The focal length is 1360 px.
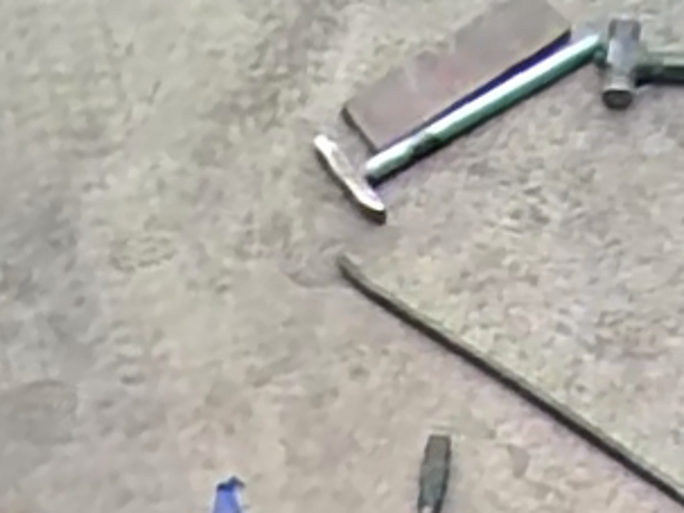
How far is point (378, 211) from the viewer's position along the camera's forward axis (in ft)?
5.47

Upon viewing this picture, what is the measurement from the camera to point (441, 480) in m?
1.49

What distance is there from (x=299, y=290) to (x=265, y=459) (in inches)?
8.21

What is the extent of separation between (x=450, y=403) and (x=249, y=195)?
35.3 centimetres

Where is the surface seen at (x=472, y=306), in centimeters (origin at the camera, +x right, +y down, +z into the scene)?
(15.3, 5.8, 159.1)

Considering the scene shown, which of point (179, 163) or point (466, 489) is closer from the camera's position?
point (466, 489)

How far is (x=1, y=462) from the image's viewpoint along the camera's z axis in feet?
5.26

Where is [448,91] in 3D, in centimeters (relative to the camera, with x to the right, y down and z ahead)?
(12.8, -19.8, 163.6)

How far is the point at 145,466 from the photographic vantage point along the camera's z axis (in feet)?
5.04

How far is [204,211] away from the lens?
5.446 feet

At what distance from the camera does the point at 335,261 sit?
1.63 meters

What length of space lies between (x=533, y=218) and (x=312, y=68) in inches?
14.30

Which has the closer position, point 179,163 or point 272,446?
point 272,446

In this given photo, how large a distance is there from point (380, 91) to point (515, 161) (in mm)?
188

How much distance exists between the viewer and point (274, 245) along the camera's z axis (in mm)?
1648

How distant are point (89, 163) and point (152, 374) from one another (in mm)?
305

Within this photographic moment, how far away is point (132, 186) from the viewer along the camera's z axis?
1.71m

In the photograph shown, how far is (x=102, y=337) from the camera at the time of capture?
5.326ft

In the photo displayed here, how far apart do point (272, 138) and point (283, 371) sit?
0.30 metres

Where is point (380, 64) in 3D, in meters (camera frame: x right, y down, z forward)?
(0.049, -0.244, 1.737)

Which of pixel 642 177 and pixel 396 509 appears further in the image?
pixel 642 177
